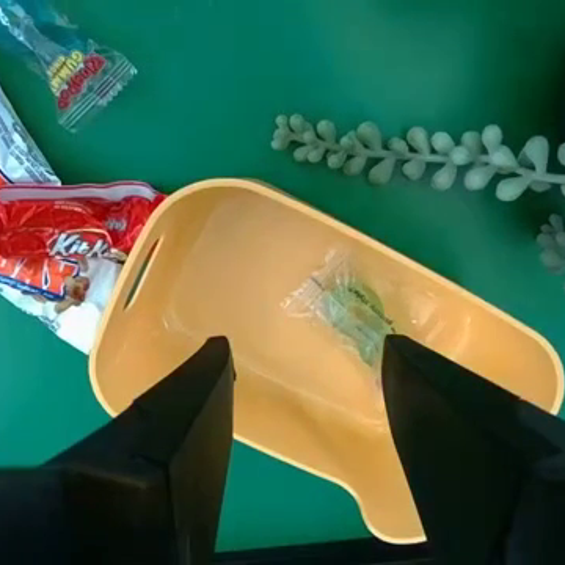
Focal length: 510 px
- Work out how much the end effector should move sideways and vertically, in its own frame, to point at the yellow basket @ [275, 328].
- The gripper should go 0.1 inches to the left and 1.8 inches down.
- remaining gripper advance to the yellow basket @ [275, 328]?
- Something like 4.5 inches.
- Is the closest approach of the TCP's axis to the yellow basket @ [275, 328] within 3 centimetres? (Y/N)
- N
